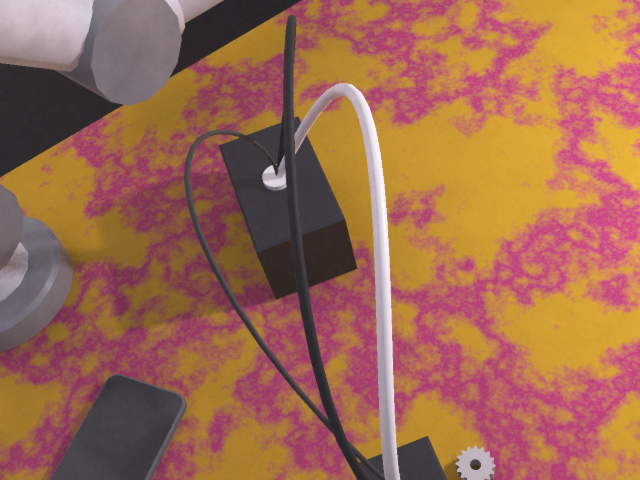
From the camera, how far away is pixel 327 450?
0.60m

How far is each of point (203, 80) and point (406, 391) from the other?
43.5 centimetres

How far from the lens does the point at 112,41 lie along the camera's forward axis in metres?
0.69

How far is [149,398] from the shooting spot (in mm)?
647

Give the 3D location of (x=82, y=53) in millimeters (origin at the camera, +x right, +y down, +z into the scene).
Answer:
(-207, -163, 686)

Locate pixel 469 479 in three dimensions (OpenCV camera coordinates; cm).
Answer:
(10.7, 17.2, 56.2)

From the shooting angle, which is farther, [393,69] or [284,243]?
[393,69]

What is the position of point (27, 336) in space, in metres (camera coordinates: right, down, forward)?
(-0.262, 0.086, 0.704)

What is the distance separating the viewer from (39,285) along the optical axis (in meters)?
0.70

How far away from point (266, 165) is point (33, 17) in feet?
0.72

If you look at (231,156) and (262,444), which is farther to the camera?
(231,156)

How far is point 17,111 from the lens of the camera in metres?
2.34

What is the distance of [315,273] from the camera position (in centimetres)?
67.8

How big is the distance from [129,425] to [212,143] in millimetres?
310

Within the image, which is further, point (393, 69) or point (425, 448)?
point (393, 69)

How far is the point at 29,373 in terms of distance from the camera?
27.20 inches

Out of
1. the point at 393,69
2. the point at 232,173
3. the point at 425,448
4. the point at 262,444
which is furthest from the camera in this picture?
the point at 393,69

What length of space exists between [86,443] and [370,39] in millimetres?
510

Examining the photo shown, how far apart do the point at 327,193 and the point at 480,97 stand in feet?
0.76

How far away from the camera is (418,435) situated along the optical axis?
0.60 metres

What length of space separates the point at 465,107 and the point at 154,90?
30.5cm

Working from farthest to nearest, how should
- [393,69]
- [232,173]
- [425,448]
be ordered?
[393,69] > [232,173] > [425,448]

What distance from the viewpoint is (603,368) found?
1.984 feet
